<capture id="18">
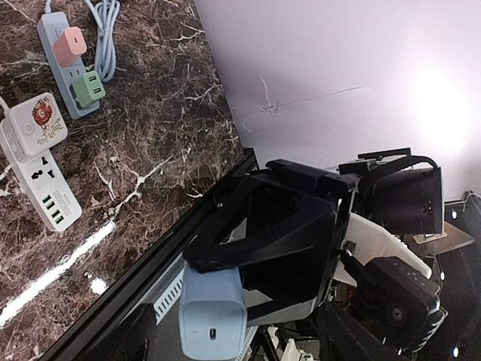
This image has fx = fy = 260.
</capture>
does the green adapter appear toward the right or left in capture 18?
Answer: left
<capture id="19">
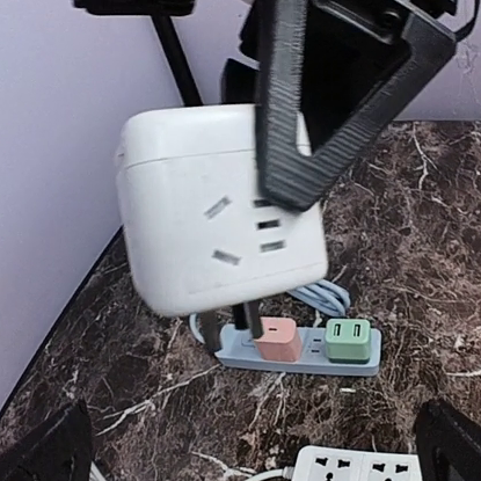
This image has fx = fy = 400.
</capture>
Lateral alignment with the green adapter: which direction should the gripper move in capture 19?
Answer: right
